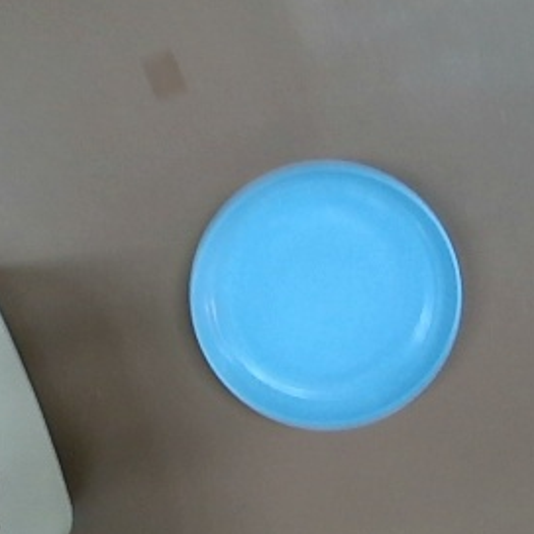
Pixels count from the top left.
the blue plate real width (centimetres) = 19.7
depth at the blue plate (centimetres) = 57.3
